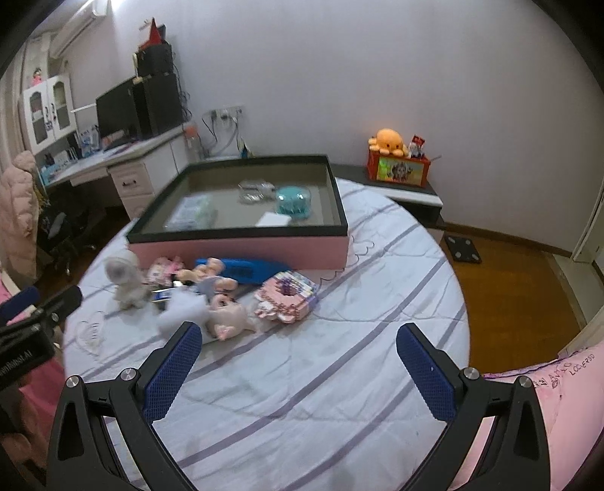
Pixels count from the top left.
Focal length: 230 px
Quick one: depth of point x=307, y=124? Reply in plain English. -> Point x=307, y=124 appears at a camera distance of 122.1 centimetres.
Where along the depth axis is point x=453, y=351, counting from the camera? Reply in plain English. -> The camera is separated from point x=453, y=351 by 17.5 centimetres.
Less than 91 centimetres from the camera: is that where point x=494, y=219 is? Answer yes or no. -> no
